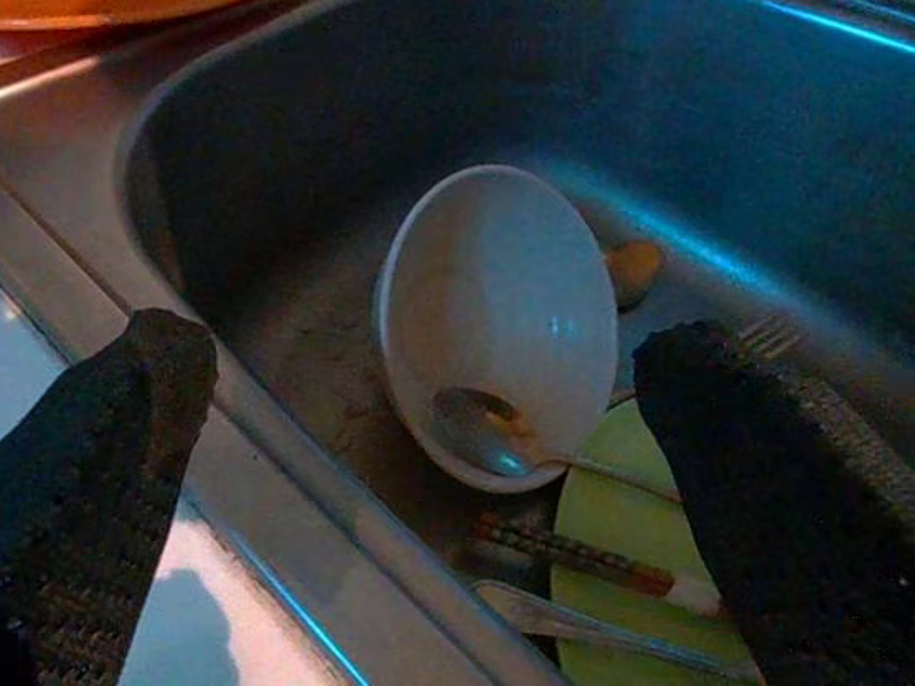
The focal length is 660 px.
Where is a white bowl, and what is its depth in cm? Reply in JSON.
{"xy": [505, 307], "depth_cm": 36.1}
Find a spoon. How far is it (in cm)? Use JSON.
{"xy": [480, 413], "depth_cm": 34.9}
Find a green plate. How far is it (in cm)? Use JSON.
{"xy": [635, 540], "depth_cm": 32.0}
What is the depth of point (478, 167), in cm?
33.2
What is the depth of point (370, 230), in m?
0.426
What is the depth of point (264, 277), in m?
0.380
